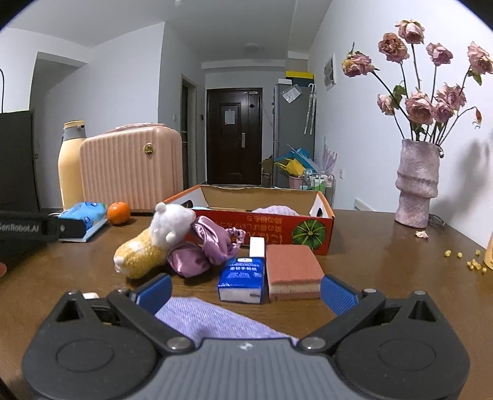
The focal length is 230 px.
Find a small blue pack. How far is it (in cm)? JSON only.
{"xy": [242, 279], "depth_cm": 27.3}
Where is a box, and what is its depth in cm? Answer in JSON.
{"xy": [290, 234], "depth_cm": 38.4}
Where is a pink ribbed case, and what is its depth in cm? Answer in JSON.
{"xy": [117, 170], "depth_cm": 53.7}
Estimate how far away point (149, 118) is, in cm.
246.5
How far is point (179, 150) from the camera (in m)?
0.620
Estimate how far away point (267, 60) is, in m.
3.718
